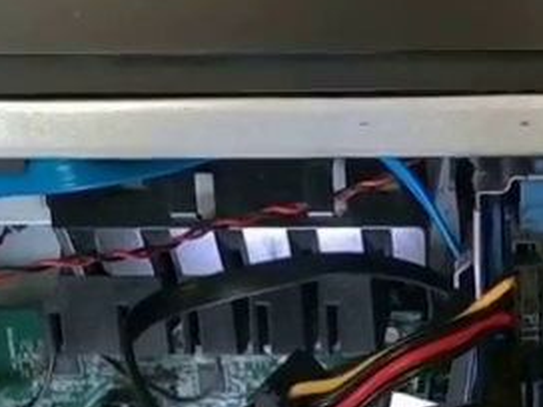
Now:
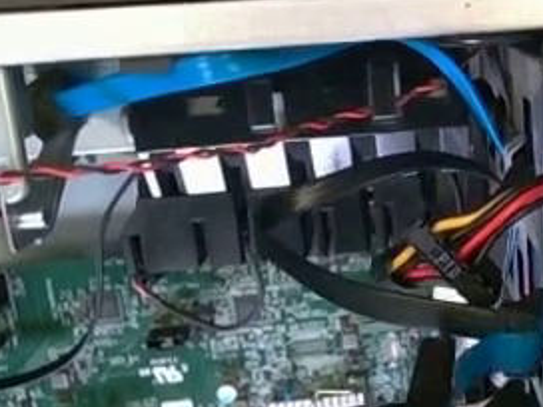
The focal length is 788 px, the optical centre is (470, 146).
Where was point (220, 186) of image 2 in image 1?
[147, 269]
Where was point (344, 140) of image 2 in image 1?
[281, 232]
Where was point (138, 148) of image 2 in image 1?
[55, 224]
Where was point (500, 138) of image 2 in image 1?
[458, 247]
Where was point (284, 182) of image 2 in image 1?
[216, 270]
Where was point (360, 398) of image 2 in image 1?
out of view
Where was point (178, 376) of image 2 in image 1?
out of view
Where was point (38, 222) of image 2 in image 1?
out of view
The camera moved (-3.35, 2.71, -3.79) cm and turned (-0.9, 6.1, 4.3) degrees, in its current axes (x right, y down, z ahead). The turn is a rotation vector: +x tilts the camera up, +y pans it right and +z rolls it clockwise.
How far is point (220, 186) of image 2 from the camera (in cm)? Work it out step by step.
Same point in image 1: (147, 269)
Lens distortion: small
Without the rotation = (147, 269) rotated by (0.9, -6.1, -4.3) degrees = (56, 291)
Shift in x = 56 - 220 = -164 px
Pixels from centre = 56 - 470 = -414 px
Depth = (focal length * move right - pixels from centre * move ahead) / shift = (788 * (-3.35) - (-414) * (-3.79)) / (-164) = (-2639.8 - 1569.06) / (-164) = -4208.86 / (-164) = 25.7 cm
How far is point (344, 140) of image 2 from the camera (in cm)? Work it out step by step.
Same point in image 1: (281, 232)
Lens distortion: small
Without the rotation = (281, 232) rotated by (0.9, -6.1, -4.3) degrees = (197, 240)
Shift in x = 197 - 344 = -147 px
Pixels from centre = 197 - 470 = -273 px
Depth = (focal length * move right - pixels from centre * move ahead) / shift = (788 * (-3.35) - (-273) * (-3.79)) / (-147) = (-2639.8 - 1034.67) / (-147) = -3674.47 / (-147) = 25.0 cm
